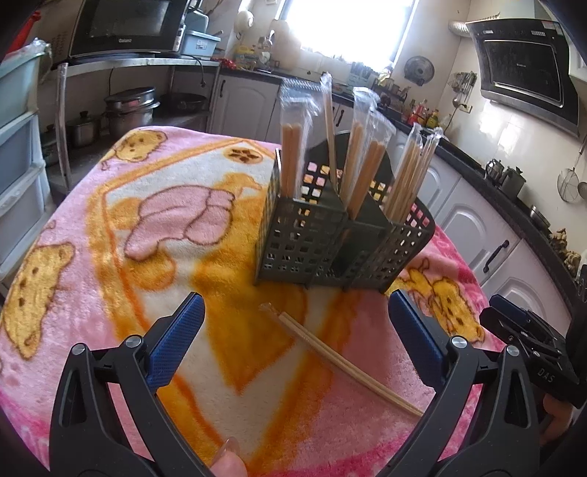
### Estimate how far from the lens the blanket-covered table located at (110, 228) is. (Unit: cm) Digits only.
21.8

### Quick one: the point at (197, 191) or the slotted holder located at (330, 235), which is farther out from the camera?
point at (197, 191)

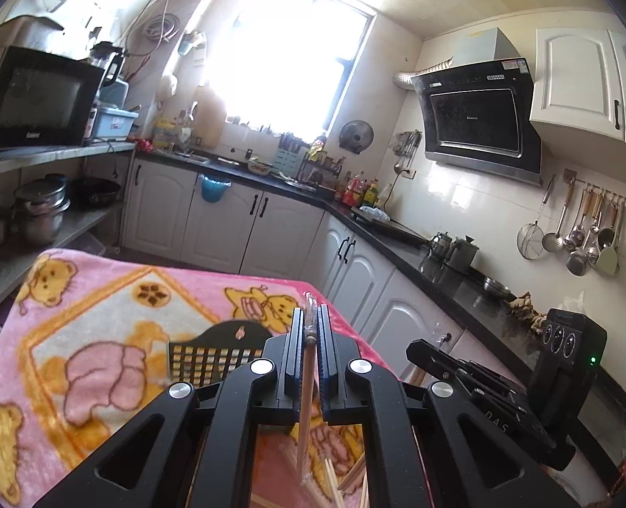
### Estimate how far from the lens the point at (331, 126) is. (Unit: cm) Digits only.
198.1

### Quick one: the black basket located at (213, 354) or the range hood located at (473, 117), which is farther out from the camera?
range hood

